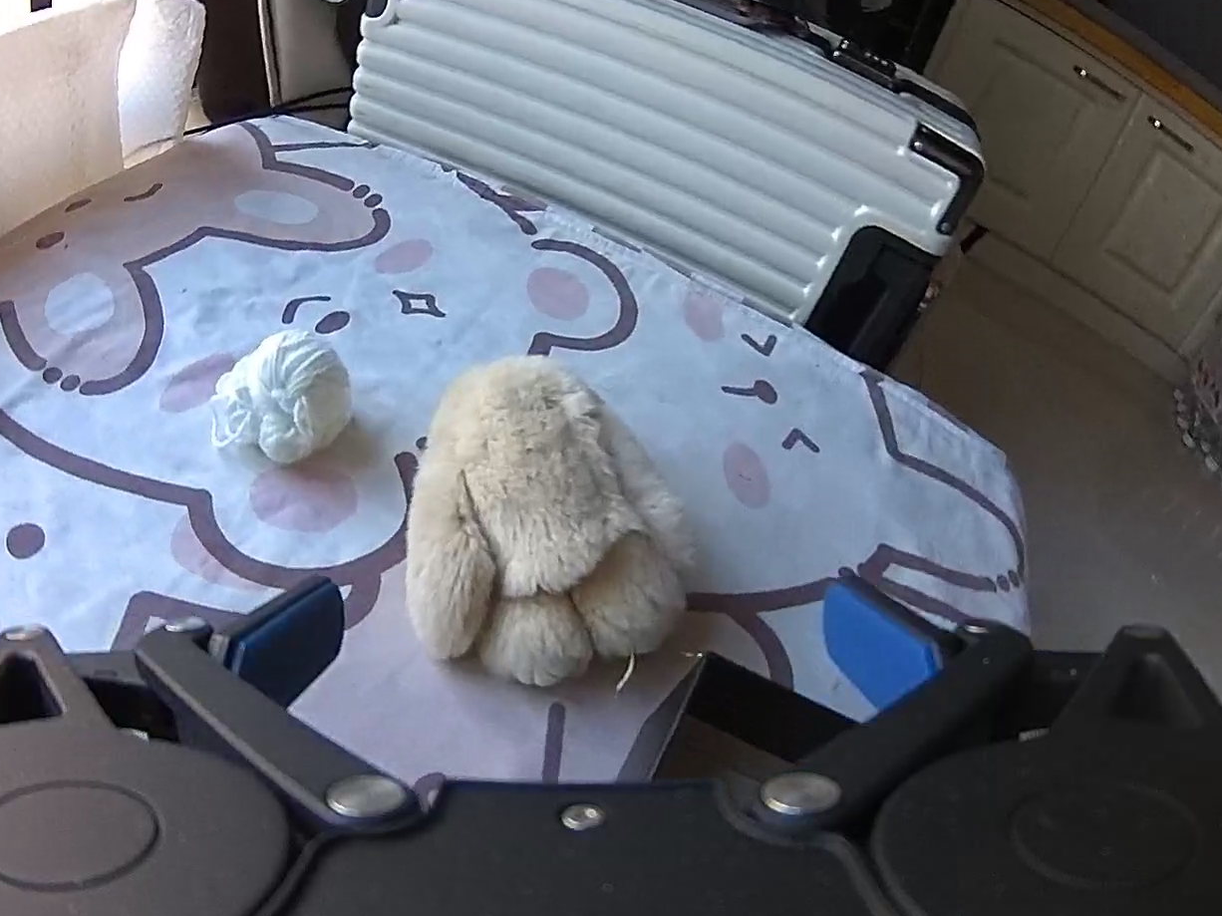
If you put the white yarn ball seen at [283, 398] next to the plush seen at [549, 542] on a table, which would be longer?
plush
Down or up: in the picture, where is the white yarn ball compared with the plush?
up
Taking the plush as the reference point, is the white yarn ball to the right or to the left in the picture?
left
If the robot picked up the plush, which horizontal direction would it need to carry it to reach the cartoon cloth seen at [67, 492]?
left
